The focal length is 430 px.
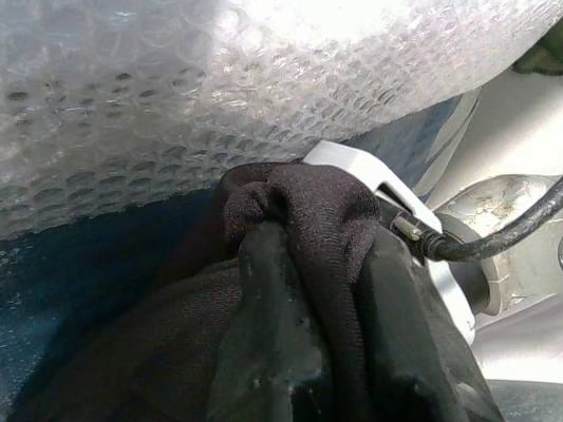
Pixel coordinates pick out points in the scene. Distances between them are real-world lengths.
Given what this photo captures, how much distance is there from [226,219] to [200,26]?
4.5 cm

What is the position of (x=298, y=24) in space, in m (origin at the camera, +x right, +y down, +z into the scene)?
(0.005, -0.050, 0.114)

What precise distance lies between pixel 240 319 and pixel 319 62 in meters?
0.095

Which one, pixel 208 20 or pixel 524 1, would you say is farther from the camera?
pixel 524 1

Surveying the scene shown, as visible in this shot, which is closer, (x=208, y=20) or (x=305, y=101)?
(x=208, y=20)

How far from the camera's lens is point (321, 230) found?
7.3cm

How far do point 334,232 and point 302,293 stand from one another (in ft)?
0.039

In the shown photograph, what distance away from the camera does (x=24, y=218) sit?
0.127 m

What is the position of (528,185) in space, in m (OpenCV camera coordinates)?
(0.125, -0.013, 0.215)

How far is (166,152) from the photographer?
0.441 feet

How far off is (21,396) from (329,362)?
0.222m

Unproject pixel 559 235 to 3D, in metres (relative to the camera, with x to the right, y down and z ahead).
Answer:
(0.131, 0.012, 0.202)

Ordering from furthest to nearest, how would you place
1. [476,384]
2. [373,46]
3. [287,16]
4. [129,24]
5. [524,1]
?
[524,1], [373,46], [287,16], [129,24], [476,384]

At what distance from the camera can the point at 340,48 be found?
13.5 centimetres

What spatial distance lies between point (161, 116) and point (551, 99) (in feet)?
1.736

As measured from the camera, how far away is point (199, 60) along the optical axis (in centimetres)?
10.5

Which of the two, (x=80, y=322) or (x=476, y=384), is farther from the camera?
(x=80, y=322)

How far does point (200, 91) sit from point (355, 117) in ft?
0.300

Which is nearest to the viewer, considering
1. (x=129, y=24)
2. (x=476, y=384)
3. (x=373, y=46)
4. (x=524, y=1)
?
(x=476, y=384)

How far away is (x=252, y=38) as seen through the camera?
109 mm

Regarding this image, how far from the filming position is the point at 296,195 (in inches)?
3.23

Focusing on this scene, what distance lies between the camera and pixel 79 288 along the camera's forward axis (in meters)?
0.192

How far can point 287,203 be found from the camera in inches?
3.27
